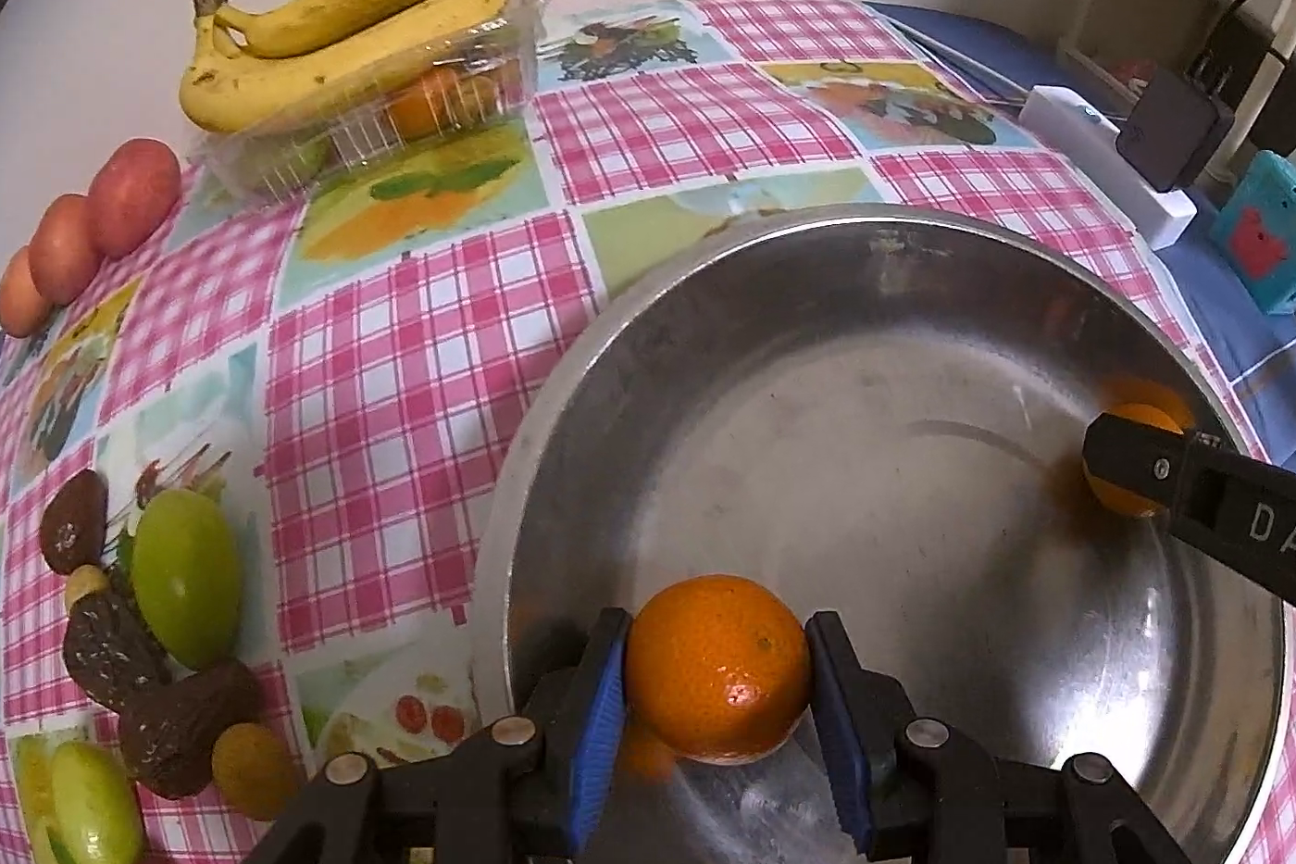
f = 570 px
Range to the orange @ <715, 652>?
99 mm
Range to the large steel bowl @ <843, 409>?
162 mm
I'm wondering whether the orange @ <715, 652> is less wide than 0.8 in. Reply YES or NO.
NO
